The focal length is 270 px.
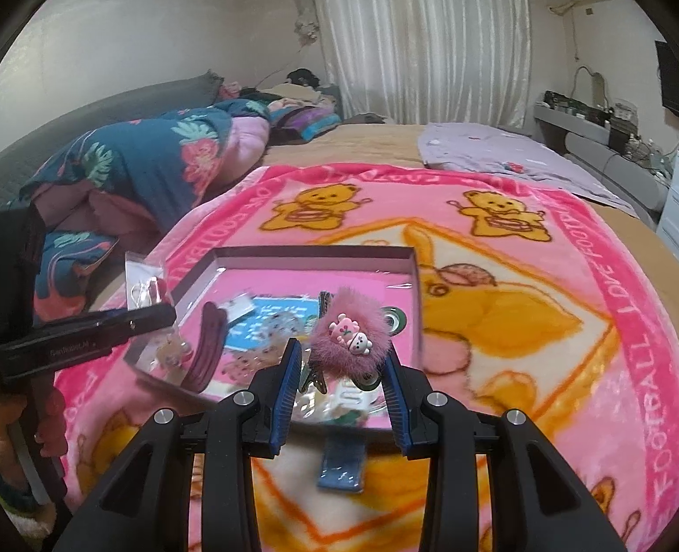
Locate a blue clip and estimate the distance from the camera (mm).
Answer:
[342,469], 151 mm

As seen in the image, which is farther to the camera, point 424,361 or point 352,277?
point 352,277

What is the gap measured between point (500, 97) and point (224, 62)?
2618 mm

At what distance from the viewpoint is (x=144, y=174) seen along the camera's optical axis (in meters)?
0.417

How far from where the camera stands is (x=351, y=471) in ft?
0.489

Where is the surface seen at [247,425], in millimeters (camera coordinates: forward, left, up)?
(67, 27, -43)

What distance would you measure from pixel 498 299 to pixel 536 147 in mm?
1250

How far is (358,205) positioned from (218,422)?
500 mm

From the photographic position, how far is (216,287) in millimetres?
367

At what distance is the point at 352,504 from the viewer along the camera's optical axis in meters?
0.144

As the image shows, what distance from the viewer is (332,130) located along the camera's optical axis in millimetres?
1354

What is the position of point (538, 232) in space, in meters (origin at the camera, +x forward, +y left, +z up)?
(0.392, -0.363, 0.082)

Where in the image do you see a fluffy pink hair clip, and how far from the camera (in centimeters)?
(349, 341), 10.2 centimeters

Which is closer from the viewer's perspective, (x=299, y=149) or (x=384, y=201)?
(x=384, y=201)

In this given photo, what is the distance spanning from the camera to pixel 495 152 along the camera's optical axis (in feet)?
2.635

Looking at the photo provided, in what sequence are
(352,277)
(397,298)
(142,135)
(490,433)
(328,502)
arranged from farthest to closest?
1. (142,135)
2. (352,277)
3. (397,298)
4. (328,502)
5. (490,433)

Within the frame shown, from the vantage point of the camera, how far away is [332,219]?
1.584 feet

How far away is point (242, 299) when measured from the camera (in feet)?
1.059

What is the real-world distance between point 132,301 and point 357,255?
26.4cm
